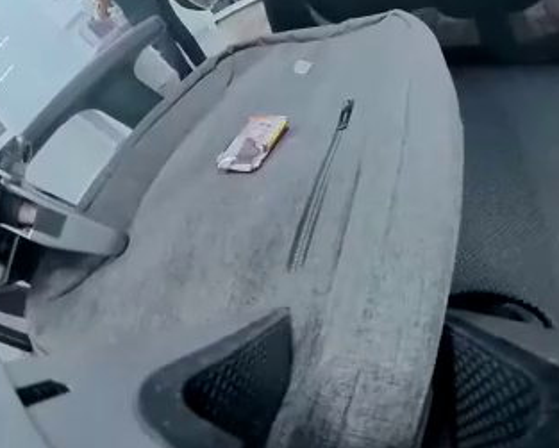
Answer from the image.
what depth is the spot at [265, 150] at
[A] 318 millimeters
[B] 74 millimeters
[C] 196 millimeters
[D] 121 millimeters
C
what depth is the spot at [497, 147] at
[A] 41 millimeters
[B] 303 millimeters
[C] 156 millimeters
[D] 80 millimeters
C
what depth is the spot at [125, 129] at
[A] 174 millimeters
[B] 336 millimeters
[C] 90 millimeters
B
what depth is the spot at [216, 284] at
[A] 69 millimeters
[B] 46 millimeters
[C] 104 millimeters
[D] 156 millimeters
D
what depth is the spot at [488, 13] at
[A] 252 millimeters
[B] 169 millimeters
B
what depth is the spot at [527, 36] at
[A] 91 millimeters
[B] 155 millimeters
B
